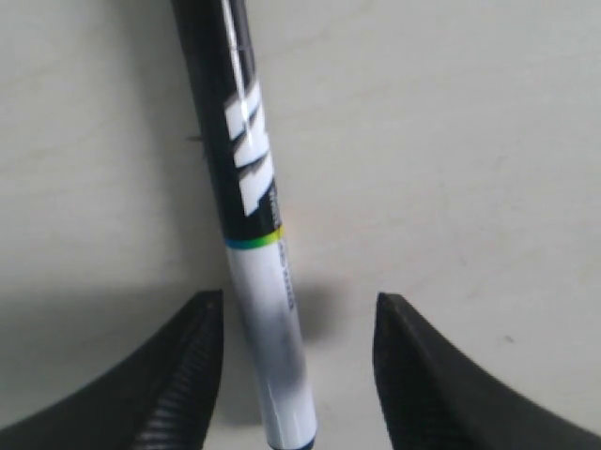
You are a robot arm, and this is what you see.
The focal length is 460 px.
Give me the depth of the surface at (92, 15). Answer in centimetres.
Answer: 10.3 centimetres
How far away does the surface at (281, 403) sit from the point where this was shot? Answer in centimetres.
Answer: 12.7 centimetres
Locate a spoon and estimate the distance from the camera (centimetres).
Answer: not found
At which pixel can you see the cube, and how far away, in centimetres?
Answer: no cube visible
